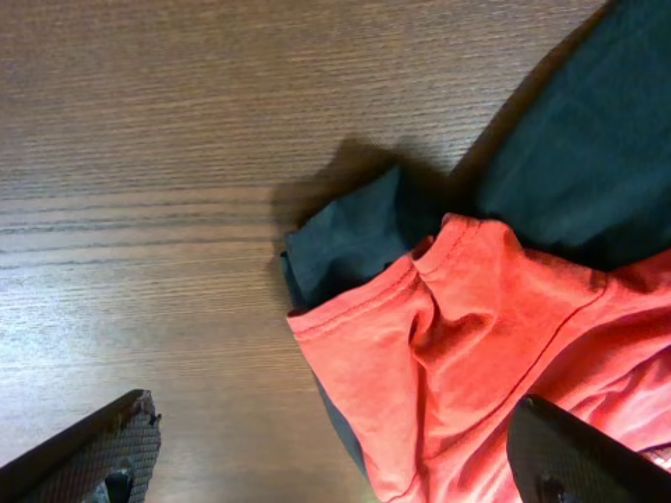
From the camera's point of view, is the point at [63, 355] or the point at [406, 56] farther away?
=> point at [63, 355]
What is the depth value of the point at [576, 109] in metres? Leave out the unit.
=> 0.187
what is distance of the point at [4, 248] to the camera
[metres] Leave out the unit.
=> 0.223
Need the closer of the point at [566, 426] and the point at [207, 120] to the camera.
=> point at [566, 426]
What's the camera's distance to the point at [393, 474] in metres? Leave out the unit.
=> 0.281
